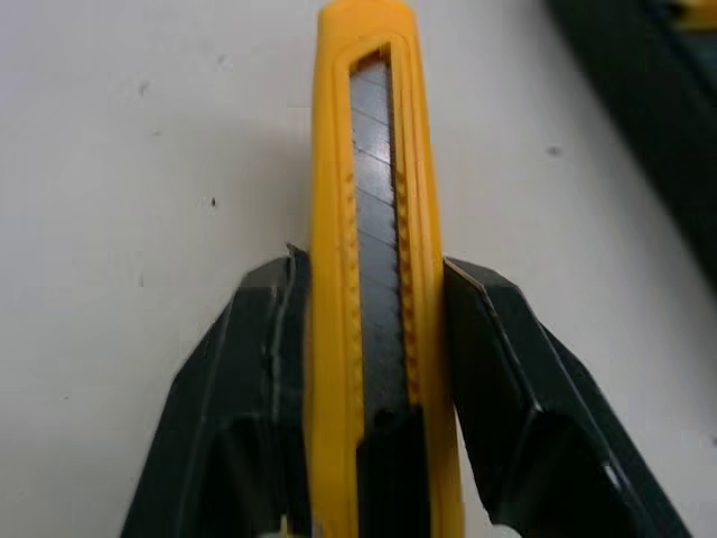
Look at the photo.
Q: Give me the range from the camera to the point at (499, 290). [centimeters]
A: approximately 7.2 centimeters
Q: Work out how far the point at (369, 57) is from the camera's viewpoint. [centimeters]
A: approximately 10.8 centimeters
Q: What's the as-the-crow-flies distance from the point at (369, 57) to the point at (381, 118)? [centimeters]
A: approximately 1.8 centimeters
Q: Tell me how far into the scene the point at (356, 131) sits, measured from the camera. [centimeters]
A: approximately 10.2 centimeters
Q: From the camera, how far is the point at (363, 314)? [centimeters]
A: approximately 8.7 centimeters
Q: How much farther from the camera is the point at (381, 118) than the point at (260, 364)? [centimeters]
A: approximately 4.3 centimeters
